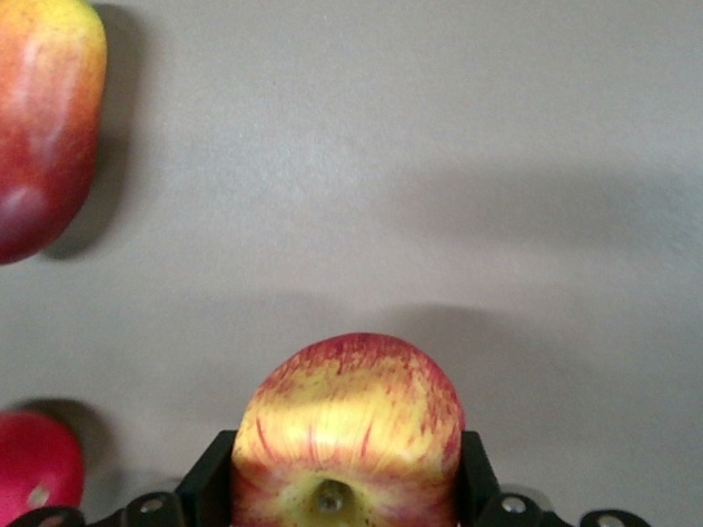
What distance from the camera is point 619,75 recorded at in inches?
7.71

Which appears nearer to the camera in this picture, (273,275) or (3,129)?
(3,129)

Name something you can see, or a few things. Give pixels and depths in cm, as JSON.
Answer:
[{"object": "dark red fruit", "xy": [13, 475], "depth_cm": 21.7}, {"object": "apple", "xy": [346, 469], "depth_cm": 12.2}]

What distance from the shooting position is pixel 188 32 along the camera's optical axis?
0.741ft

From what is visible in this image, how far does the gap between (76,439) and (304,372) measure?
0.634 feet

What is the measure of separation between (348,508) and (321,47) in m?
0.179

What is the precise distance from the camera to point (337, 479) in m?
0.126

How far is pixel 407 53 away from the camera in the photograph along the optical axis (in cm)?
21.0

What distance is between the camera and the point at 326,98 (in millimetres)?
219

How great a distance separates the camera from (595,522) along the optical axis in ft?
0.330

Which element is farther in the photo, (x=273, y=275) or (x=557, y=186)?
(x=273, y=275)

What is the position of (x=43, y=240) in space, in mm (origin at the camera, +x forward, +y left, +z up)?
(216, 129, 9)

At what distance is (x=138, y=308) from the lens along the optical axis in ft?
0.820

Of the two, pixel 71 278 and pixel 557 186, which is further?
pixel 71 278

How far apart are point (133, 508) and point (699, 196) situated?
0.224 meters

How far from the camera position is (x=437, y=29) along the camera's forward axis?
20.6cm

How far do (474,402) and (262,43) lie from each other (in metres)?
0.185

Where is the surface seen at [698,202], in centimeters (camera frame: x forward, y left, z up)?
(19.6, -14.2, 2.5)
